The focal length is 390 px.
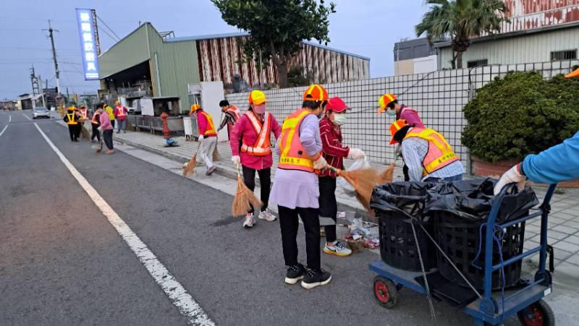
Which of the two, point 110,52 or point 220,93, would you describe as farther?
point 110,52

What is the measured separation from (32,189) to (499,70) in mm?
9679

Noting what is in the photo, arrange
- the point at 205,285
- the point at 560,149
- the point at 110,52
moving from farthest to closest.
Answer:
the point at 110,52 > the point at 205,285 > the point at 560,149

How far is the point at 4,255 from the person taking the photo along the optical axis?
4734mm

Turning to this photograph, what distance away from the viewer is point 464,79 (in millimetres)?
7211

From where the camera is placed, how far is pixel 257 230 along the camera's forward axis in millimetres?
5328

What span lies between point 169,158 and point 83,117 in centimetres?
1266

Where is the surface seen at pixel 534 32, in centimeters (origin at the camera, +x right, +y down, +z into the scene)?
(851, -453, 1345)

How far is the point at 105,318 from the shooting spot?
327 centimetres

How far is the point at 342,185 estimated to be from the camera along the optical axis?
4.59 metres

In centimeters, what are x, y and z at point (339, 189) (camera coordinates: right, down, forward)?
(90, 48, 693)

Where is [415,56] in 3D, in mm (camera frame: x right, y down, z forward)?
(11725, -10001, 36156)

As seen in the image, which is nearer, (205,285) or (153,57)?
(205,285)

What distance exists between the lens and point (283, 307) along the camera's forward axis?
331 centimetres

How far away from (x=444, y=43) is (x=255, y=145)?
13778mm

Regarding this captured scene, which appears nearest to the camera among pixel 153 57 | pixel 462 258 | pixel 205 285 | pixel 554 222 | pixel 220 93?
pixel 462 258

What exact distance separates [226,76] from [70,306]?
2641 centimetres

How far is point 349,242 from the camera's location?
14.8ft

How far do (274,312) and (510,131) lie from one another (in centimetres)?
478

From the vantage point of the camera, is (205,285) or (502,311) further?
(205,285)

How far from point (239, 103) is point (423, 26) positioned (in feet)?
26.5

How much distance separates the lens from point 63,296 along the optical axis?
368 centimetres

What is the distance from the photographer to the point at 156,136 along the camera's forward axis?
1933 centimetres
